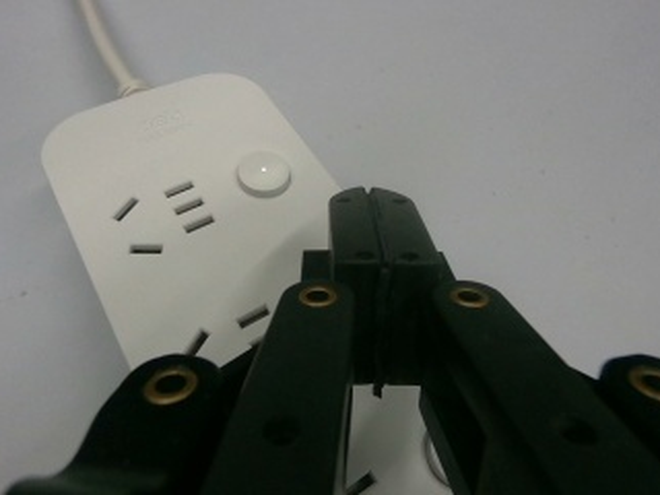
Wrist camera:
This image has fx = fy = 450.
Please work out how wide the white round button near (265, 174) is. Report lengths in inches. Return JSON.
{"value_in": 0.6}

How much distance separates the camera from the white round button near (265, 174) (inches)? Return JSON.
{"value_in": 4.9}

